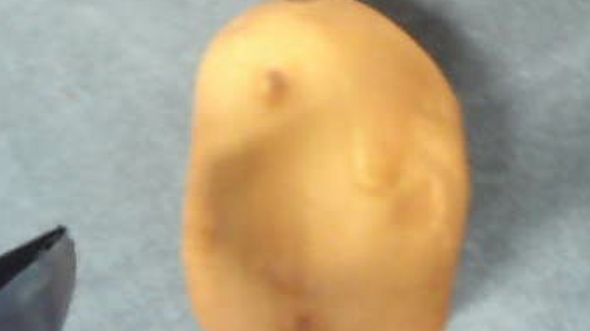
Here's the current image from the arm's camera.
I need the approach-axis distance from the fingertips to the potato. 2.0 centimetres
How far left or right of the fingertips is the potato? left: 0.6 centimetres
